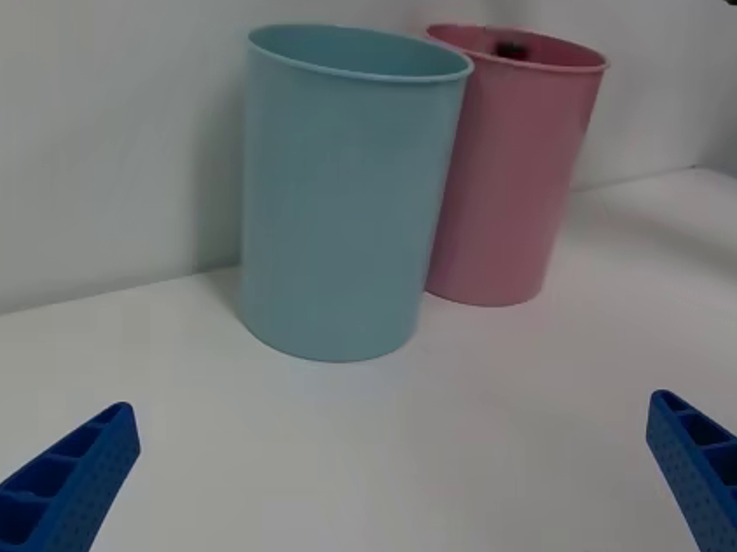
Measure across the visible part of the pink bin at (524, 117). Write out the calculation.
Physical size ≈ 24.6 cm
Edge pixels: (516, 303), (517, 30)
Apparent size = √((517 - 516)² + (303 - 30)²) = 273 px
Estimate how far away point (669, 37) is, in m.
0.87
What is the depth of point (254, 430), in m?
0.42
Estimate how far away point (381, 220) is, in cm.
45.4
